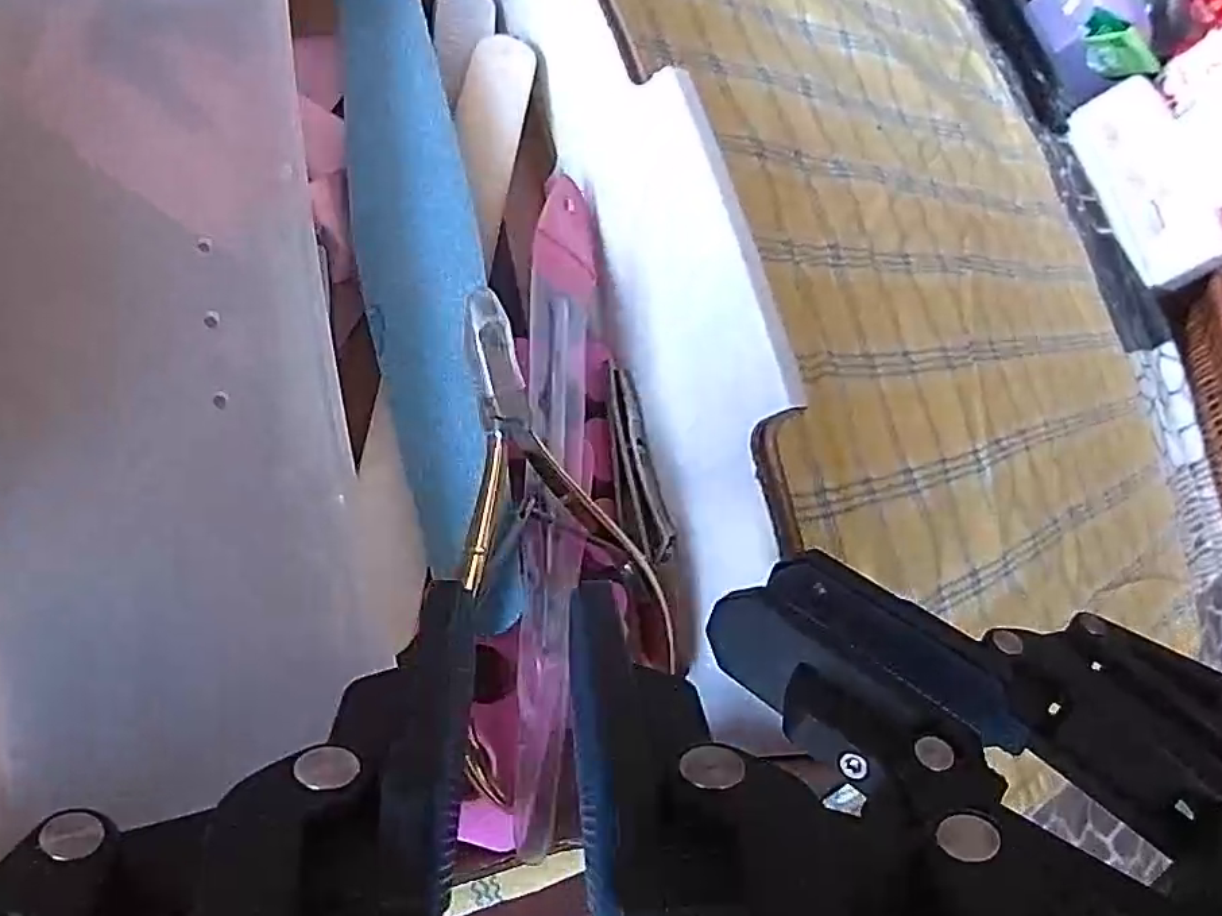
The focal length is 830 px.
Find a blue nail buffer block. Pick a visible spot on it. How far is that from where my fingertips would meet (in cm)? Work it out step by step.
Where the fingertips would meet: pixel (520, 617), depth ≈ 13.1 cm
Blue nail buffer block: pixel (418, 251), depth ≈ 18.1 cm
Ahead = object depth - fingertip depth = 18.1 - 13.1 = 5.0 cm
Right of the fingertips ≈ -2.3 cm
Down from the fingertips ≈ -6.8 cm
Total distance = √(ahead² + right² + down²) = √(5.0² + (-2.3)² + (-6.8)²) = 8.7 cm
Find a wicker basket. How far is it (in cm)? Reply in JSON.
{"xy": [1213, 343], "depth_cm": 48.6}
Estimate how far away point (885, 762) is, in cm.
11.2
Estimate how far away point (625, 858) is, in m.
0.07
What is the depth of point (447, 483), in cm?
16.7
